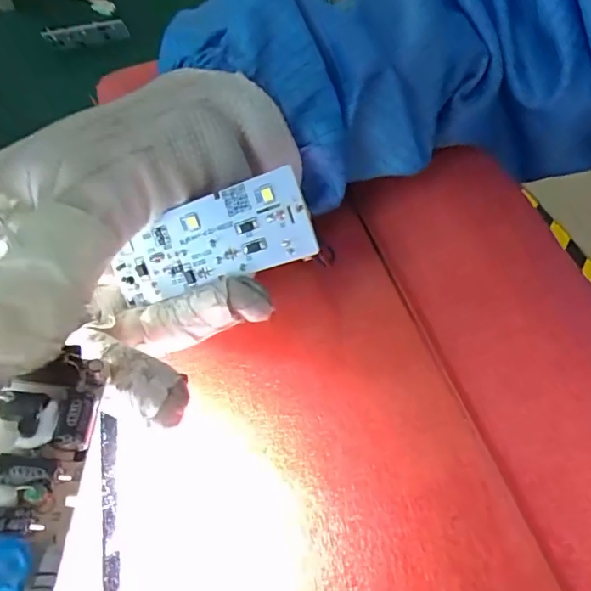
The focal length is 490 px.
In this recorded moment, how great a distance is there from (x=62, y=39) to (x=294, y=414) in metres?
0.394

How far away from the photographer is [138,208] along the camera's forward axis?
13.0 centimetres

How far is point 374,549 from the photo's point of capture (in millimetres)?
137

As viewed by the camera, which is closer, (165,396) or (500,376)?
(165,396)

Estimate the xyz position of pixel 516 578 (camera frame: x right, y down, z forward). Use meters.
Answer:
(0.059, 0.075, 0.129)

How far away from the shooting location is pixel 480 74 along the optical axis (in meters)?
0.229

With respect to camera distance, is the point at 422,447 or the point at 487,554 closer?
the point at 487,554

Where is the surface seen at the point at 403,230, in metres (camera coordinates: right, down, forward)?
(0.048, -0.029, 0.214)

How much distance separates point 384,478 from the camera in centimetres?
15.0

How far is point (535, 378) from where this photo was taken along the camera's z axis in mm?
166

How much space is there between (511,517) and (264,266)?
0.101 metres

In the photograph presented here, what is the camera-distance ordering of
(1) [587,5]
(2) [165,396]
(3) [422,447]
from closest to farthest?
(2) [165,396], (3) [422,447], (1) [587,5]

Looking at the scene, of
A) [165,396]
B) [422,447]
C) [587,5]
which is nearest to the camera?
[165,396]

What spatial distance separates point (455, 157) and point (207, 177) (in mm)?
144

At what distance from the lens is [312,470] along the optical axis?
6.03 inches

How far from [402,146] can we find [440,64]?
0.152ft

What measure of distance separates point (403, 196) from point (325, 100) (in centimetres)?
6.4

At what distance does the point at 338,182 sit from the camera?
187mm

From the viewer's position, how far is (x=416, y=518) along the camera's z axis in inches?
5.56

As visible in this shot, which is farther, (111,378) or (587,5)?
(587,5)

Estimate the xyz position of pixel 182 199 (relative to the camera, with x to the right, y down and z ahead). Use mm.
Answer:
(-32, -27, 139)

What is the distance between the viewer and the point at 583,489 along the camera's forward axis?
0.141 meters

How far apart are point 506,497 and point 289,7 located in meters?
0.181
